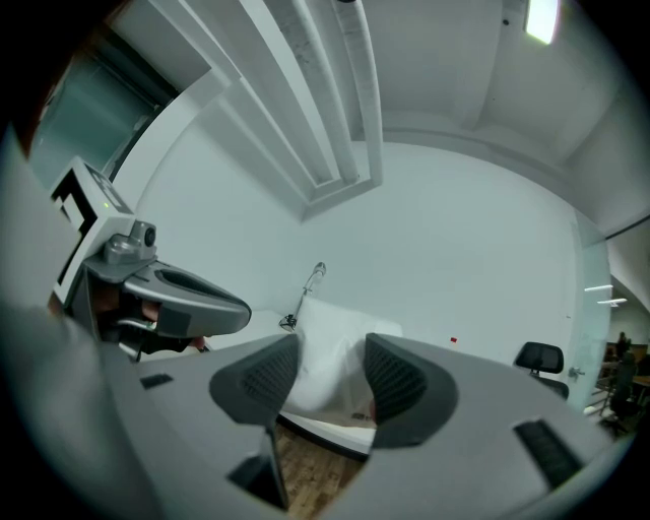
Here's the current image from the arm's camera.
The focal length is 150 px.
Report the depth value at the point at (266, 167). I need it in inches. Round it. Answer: 30
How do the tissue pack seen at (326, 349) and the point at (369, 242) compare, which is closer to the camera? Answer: tissue pack seen at (326, 349)
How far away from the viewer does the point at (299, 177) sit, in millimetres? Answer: 1024
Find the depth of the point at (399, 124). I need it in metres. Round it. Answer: 1.25
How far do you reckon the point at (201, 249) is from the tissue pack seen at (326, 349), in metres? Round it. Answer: 0.72
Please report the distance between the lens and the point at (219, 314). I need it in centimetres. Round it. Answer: 10
